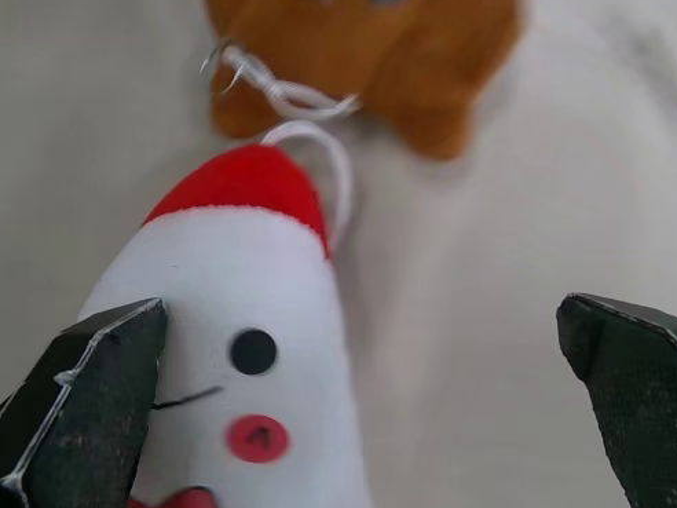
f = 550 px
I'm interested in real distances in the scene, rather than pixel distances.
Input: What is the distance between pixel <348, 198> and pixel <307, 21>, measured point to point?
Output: 0.05 m
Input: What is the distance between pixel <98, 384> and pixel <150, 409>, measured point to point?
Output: 0.02 m
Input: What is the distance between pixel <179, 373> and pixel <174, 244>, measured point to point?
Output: 0.03 m
